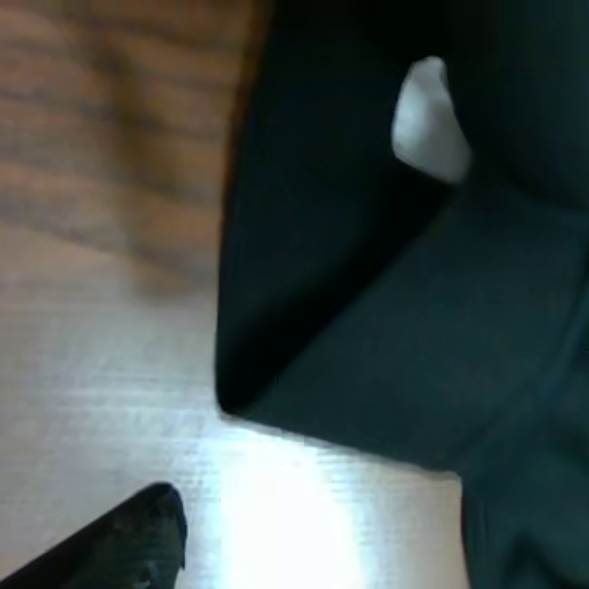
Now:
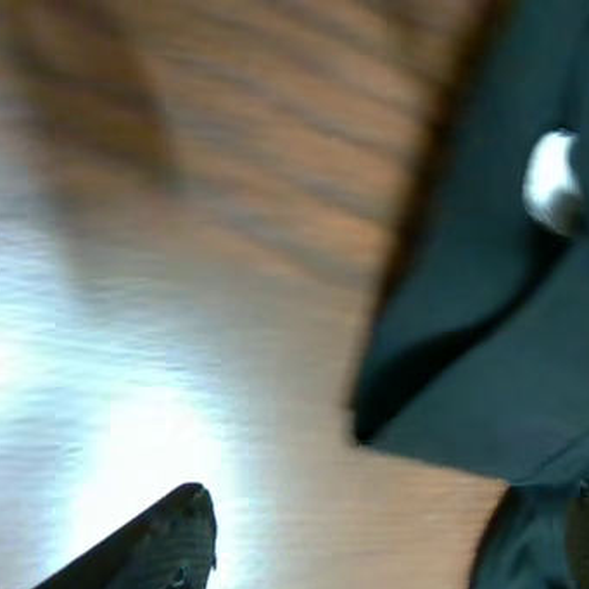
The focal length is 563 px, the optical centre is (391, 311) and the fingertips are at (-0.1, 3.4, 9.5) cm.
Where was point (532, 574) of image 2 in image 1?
[539, 572]
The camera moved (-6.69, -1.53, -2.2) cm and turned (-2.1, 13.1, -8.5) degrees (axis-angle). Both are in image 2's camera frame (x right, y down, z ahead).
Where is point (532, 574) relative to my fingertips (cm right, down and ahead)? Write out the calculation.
Match in image 1: (539, 572)
Lens distortion: small
Corrected for the turn = (539, 572) rotated by (2.1, -13.1, 8.5) degrees = (370, 550)
Parallax in x = 370 - 532 = -162 px
Pixels from centre = 370 - 391 = -21 px
Depth = (focal length * move right - pixels from centre * move ahead) / parallax = (563 * (-6.69) - (-21) * (-2.2)) / (-162) = (-3766.47 - 46.2) / (-162) = -3812.67 / (-162) = 23.5 cm
Right of the camera = (x - centre x) * depth / focal length = (532 - 391) * 23.5 / 563 = 5.9 cm
Down from the camera = (y - centre y) * depth / focal length = (574 - 311) * 23.5 / 563 = 11.0 cm
Offset = (right, down, depth) - fingertips = (5.9, 11.0, 23.5) - (-0.1, 3.4, 9.5) = (6.0, 7.6, 14.0) cm
Is that point where the fingertips would close? no
